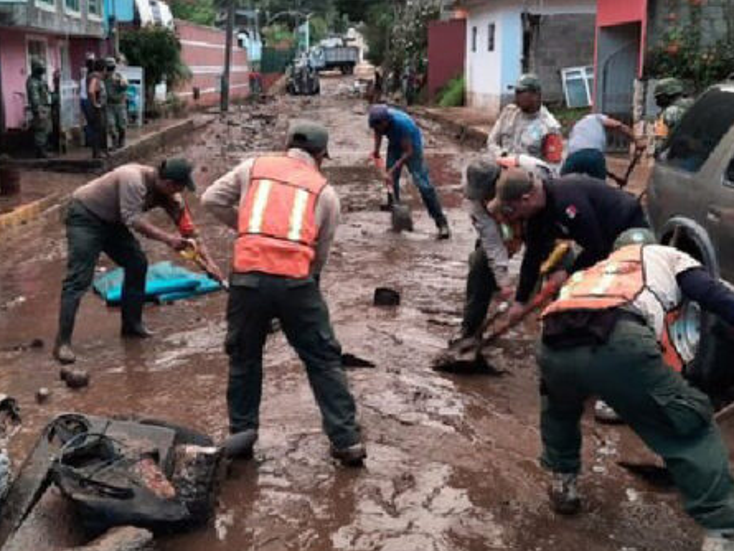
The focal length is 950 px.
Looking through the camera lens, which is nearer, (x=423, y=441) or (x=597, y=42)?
(x=423, y=441)

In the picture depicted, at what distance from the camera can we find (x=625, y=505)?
171 inches

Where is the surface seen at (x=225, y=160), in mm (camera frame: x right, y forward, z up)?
(-2897, 19320, 2342)

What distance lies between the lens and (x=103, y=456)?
406 centimetres

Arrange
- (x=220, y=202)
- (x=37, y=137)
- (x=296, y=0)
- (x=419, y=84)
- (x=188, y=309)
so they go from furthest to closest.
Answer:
(x=296, y=0) → (x=419, y=84) → (x=37, y=137) → (x=188, y=309) → (x=220, y=202)

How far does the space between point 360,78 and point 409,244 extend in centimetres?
4940

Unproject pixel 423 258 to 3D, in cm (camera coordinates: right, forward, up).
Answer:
(58, 983, 18)

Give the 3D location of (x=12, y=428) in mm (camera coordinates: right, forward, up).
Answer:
(-1538, 4127, -661)

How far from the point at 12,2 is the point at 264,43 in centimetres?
6135

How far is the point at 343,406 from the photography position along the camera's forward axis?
15.1ft

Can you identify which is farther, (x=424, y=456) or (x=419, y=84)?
(x=419, y=84)

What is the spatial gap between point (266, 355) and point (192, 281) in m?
2.12

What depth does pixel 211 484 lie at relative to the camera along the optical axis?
408cm

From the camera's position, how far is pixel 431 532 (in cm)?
409

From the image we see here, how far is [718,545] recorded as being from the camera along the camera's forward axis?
367 centimetres

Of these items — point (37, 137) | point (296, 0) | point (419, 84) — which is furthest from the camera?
point (296, 0)

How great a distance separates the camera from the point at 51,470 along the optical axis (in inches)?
152

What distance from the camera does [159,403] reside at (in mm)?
5696

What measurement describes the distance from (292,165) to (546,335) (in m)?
1.52

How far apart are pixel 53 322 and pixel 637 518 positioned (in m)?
5.11

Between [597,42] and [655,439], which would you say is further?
[597,42]

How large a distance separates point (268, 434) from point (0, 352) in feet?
8.99

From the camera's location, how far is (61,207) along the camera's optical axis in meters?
13.7
